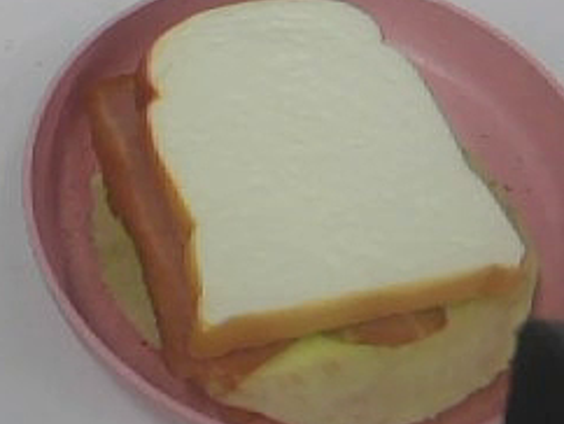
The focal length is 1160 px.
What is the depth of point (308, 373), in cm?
36.1
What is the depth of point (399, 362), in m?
0.368
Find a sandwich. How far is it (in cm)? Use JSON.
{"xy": [329, 269], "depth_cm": 35.9}
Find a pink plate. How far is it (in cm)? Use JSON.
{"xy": [511, 115], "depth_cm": 44.9}
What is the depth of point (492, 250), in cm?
36.9
